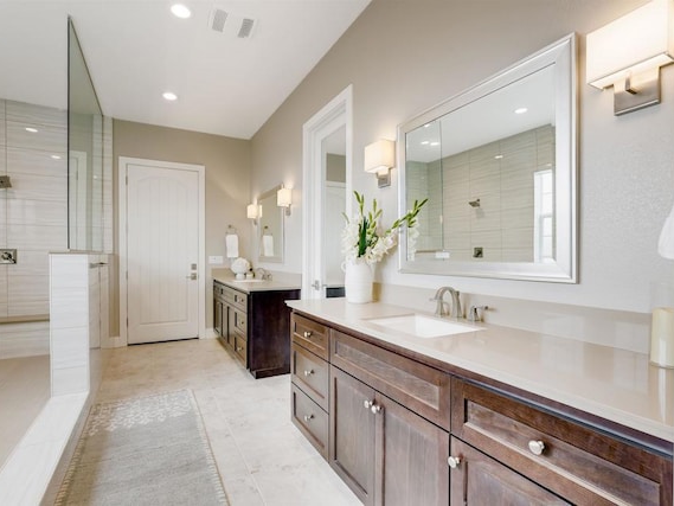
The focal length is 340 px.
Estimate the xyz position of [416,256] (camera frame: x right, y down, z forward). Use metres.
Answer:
(0.45, 0.02, 1.97)

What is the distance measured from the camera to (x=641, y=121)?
42.5 inches

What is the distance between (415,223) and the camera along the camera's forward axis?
78.3 inches

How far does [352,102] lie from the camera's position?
8.50ft

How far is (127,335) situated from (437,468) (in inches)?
172

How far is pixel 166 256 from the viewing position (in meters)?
4.50

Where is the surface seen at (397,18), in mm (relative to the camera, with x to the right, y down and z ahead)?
(366, -1429, 2108)

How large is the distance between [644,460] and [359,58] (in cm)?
260

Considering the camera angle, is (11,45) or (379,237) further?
(11,45)

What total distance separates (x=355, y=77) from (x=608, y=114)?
5.87 ft

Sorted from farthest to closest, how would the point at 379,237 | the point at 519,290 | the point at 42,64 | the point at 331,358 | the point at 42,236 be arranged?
the point at 42,236 > the point at 42,64 > the point at 379,237 > the point at 331,358 > the point at 519,290

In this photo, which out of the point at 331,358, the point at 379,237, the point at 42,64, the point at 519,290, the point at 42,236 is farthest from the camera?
the point at 42,236

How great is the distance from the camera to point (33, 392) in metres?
2.70

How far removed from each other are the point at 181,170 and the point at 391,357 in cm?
428

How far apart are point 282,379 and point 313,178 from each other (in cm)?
191

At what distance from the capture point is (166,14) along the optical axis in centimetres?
242

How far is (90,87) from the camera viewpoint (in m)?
3.30

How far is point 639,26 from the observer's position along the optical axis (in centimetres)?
104

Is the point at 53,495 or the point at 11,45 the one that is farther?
the point at 11,45

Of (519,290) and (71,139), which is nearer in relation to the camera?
(519,290)

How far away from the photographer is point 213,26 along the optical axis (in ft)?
8.33

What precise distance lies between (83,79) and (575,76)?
367cm

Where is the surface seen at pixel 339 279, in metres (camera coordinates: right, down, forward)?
(0.02, 0.25, 3.27)
